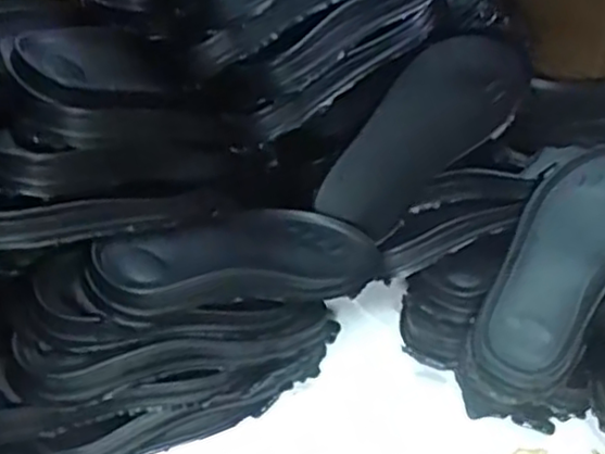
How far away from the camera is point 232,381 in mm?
488

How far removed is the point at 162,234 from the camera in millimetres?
491

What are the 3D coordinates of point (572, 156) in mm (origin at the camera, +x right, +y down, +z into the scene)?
(202, -52, 562)

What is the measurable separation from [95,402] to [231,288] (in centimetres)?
10.6

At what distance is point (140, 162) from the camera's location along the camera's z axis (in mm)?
487

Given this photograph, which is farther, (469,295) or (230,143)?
(469,295)

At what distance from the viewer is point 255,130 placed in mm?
505

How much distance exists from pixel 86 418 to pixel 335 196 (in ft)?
0.774

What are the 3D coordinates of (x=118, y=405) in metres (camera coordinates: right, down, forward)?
(-0.110, 0.107, 0.460)

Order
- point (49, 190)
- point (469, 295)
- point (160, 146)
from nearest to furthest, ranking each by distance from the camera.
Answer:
point (49, 190), point (160, 146), point (469, 295)

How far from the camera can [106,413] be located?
1.505 feet

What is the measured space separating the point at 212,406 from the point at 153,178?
0.152m

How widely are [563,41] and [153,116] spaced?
38.0 cm

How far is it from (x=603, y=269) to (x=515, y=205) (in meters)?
0.103

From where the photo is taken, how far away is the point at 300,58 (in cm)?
49.5

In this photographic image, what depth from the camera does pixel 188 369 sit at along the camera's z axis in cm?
47.4

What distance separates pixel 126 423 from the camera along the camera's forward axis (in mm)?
462

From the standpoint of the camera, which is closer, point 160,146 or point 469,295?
point 160,146

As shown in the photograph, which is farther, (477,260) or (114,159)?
(477,260)

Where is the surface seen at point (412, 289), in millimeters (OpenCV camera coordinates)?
(84, 48, 576)

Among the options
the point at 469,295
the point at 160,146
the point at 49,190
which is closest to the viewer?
the point at 49,190

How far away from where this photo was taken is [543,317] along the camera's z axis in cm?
50.3

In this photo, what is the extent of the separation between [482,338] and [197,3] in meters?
0.293
